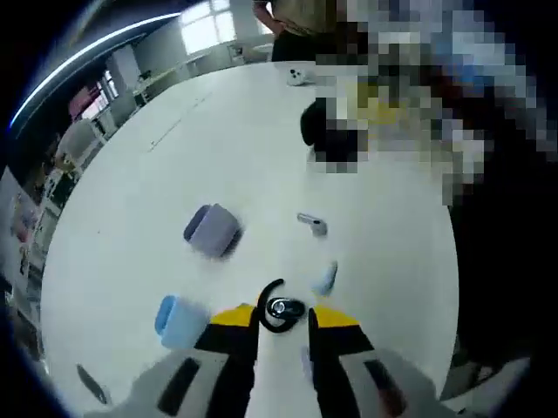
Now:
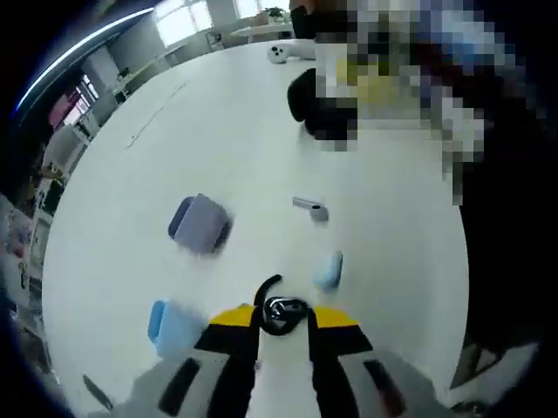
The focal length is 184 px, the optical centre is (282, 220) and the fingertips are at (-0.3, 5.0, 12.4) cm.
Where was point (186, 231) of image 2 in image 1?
[201, 235]
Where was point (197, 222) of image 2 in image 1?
[212, 228]
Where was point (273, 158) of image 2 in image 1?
[283, 177]
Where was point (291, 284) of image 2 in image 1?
[291, 287]
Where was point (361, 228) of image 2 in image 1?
[357, 242]
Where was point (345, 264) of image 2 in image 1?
[340, 273]
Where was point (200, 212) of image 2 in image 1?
[215, 219]
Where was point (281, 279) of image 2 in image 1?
[283, 283]
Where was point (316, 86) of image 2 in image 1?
[326, 109]
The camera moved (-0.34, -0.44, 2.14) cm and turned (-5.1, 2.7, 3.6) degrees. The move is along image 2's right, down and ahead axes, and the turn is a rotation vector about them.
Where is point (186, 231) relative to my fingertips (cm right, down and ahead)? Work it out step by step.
In image 1: (201, 235)
Lens distortion: small
Without the rotation = (201, 235) rotated by (5.1, -2.7, -3.6) degrees = (191, 224)
Shift in y = 224 - 231 = -7 px, too small to triangulate
Depth by eye ≈ 13.9 cm
Right of the camera ≈ -8.1 cm
Down from the camera ≈ 0.9 cm
Offset = (right, down, depth) - fingertips = (-8.1, 0.9, 13.9) - (-0.3, 5.0, 12.4) = (-7.8, -4.1, 1.5) cm
Would the fingertips close on that exact spot? no
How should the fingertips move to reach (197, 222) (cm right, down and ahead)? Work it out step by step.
In image 1: (212, 228)
Lens distortion: small
Without the rotation = (212, 228) rotated by (5.1, -2.7, -3.6) degrees = (202, 216)
Shift in y = 216 - 222 = -6 px, too small to triangulate
Depth by eye ≈ 14.5 cm
Right of the camera ≈ -7.3 cm
Down from the camera ≈ 0.1 cm
Offset = (right, down, depth) - fingertips = (-7.3, 0.1, 14.5) - (-0.3, 5.0, 12.4) = (-7.0, -4.9, 2.1) cm
Would the fingertips close on that exact spot? no
